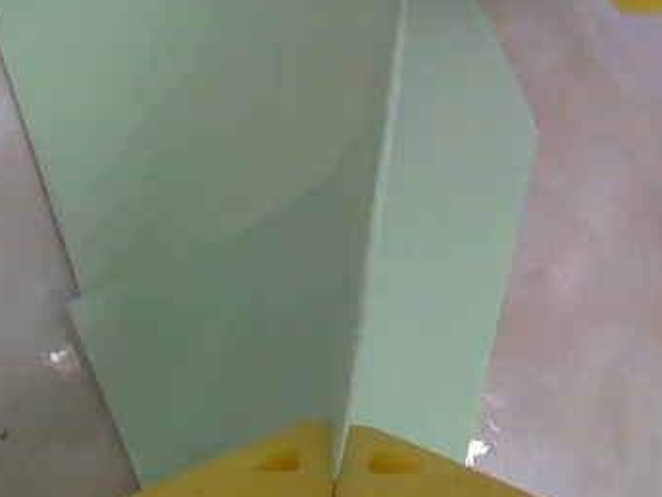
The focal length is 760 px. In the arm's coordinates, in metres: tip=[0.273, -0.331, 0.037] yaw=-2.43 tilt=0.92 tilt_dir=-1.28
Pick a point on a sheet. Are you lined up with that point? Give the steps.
Sheet: at (208, 45)
Going straight down, the gripper lands at: (262, 464)
Gap right in the picture ≈ -0.013 m
Gap up in the picture ≈ 0.067 m
Picture right, in the arm's axes = (cos(yaw), sin(yaw)) = (cos(-2.43), sin(-2.43)) = (-0.757, -0.653)
Picture up, in the arm's axes = (-sin(yaw), cos(yaw)) = (0.653, -0.757)
Move = gap right × picture right + gap up × picture up = -0.013 × (-0.757, -0.653) + 0.067 × (0.653, -0.757) = (0.054, -0.042) m
Goal = tip + move = (0.273, -0.331) + (0.054, -0.042) = (0.327, -0.373) m
Length of the move = √(0.054² + (-0.042)²) = 0.068 m
Lined up (within 0.02 m)? 0.068 ≥ 0.02, so no
